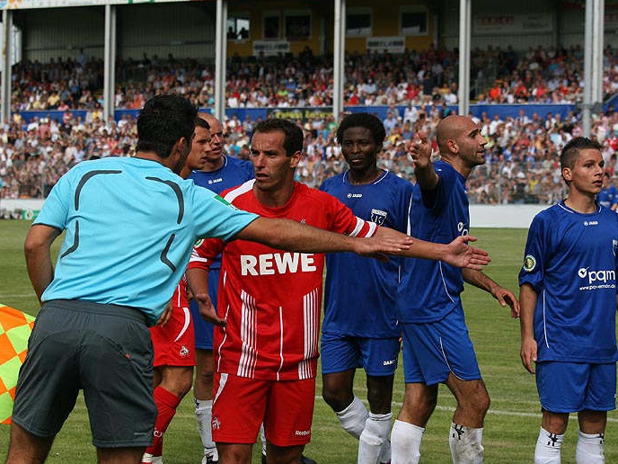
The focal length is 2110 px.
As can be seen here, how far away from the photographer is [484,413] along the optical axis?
39.9 ft

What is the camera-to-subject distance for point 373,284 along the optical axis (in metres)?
14.2

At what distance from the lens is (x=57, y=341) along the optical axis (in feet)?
28.9

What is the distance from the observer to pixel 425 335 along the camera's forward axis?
493 inches

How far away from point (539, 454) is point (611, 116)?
5883cm

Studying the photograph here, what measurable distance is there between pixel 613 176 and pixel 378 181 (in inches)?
1819

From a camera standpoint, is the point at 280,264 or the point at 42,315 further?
the point at 280,264

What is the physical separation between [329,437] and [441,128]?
3730 mm

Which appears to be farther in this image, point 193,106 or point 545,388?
point 545,388

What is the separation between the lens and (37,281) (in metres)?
9.49

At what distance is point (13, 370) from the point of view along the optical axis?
11.3 m

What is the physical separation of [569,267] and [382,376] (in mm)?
2111

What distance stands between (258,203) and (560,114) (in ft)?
213

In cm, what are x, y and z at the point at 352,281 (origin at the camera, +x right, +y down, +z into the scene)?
(29, 33, 1426)

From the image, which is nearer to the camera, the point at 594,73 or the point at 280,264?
the point at 280,264

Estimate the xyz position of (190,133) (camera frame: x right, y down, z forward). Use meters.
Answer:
(-0.55, -0.46, 9.81)

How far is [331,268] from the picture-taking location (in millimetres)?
14468

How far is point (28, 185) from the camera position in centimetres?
7934

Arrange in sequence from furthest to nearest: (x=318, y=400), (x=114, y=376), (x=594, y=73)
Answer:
(x=594, y=73)
(x=318, y=400)
(x=114, y=376)

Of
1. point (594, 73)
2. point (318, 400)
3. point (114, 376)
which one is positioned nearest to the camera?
point (114, 376)

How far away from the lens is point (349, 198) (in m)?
14.3

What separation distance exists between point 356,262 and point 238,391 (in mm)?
3412

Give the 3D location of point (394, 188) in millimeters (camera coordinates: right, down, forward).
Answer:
(583, -296, 14331)
